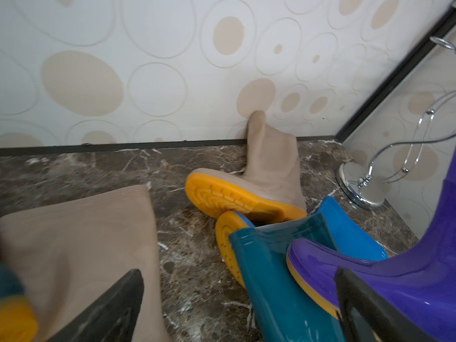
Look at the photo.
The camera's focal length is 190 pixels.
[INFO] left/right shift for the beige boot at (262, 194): 4 cm to the right
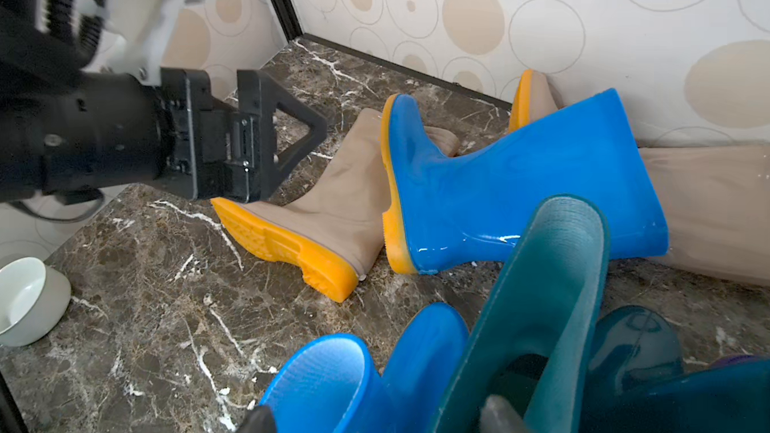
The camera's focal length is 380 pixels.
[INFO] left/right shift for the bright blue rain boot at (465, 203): 10 cm to the right
